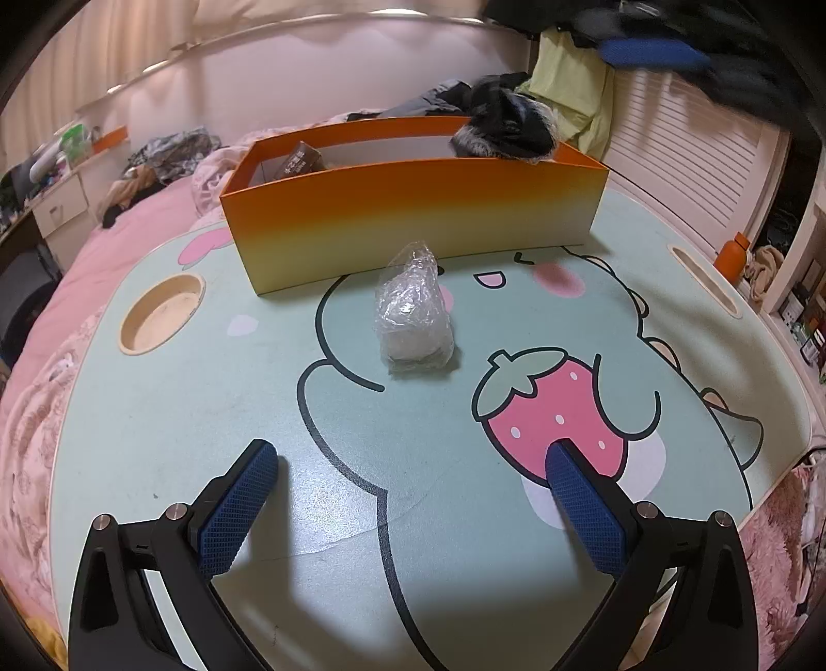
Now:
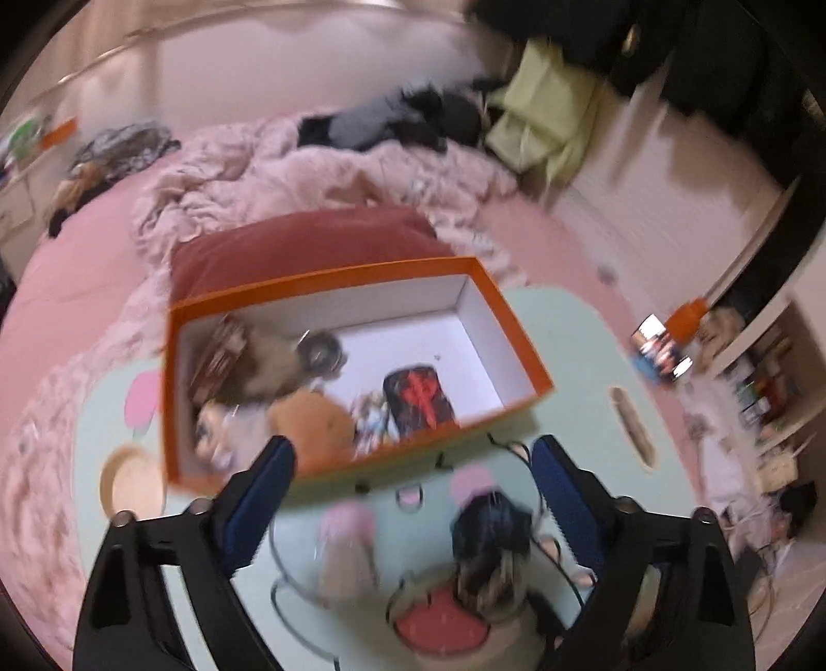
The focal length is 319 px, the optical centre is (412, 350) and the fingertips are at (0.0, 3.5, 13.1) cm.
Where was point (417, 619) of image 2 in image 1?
[518, 418]
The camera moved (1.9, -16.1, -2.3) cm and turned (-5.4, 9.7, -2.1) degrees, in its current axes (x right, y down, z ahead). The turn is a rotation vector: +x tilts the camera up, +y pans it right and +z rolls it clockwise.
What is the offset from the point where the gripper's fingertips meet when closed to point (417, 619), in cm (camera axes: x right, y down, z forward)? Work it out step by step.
Same point in image 1: (518, 418)
Lens distortion: too large to triangulate
Depth by eye ≈ 15.5 cm
Right of the camera ≈ 0.3 cm
Down from the camera ≈ 17.8 cm
Offset = (right, down, depth) - fingertips = (0.3, 17.8, 15.5) - (0.0, 3.5, 13.1) = (0.3, 14.3, 2.4) cm
Is that point where the fingertips would close? no
